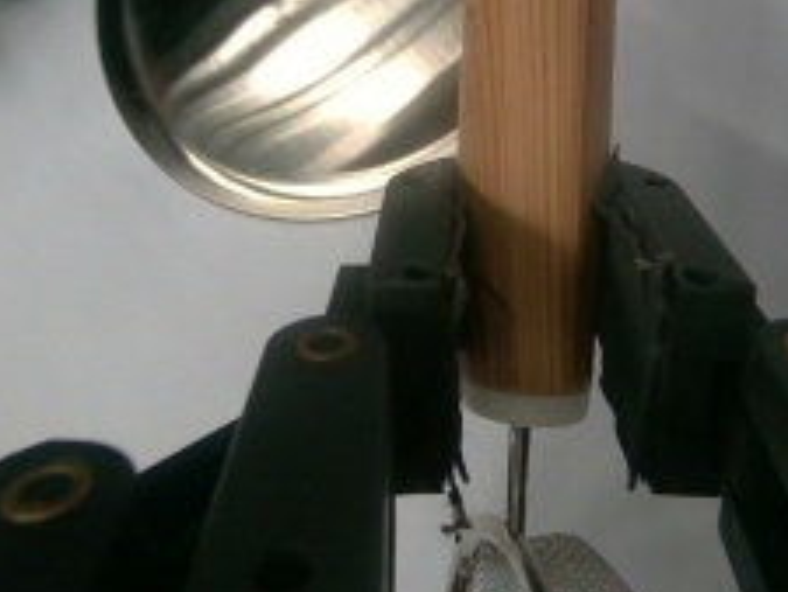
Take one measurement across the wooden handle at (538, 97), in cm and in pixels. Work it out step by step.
Physical size ≈ 2.0 cm
Opposite edges: (460, 92), (611, 103)
Size in pixels = √((611 − 460)² + (103 − 92)²) = 151 px
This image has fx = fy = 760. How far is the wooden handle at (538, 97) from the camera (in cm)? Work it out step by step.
Depth = focal length × physical size / size in pixels = 760 × 2.0 / 151 = 10.1 cm
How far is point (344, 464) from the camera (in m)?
0.058
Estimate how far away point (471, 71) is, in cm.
10.5
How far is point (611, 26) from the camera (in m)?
0.103
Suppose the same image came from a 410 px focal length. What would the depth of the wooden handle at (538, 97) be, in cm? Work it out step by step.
Depth = focal length × physical size / size in pixels = 410 × 2.0 / 151 = 5.4 cm
